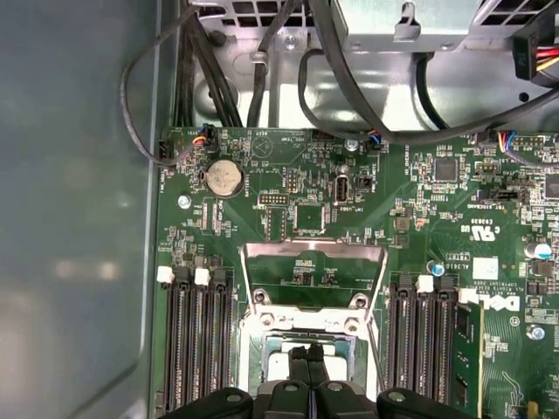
1. Kindly provide the distance between the cpu cover @ (314, 253) and the spot at (24, 380).
136 mm
2. From the camera's point of view, which is nearer: the cpu cover @ (314, 253) or the spot at (381, 43)?
the spot at (381, 43)
3. Say the depth of the spot at (424, 108).
196 mm
4. Given the spot at (24, 380) and the spot at (208, 182), return the one farther from the camera.
the spot at (208, 182)
5. What's the as-the-crow-flies distance from the spot at (381, 43) to the spot at (327, 291)?
126 mm
6. Distance between the spot at (180, 257) and the spot at (468, 202) please
164 mm
7. Can you measure the spot at (208, 182) to the spot at (424, 108)?
130 mm
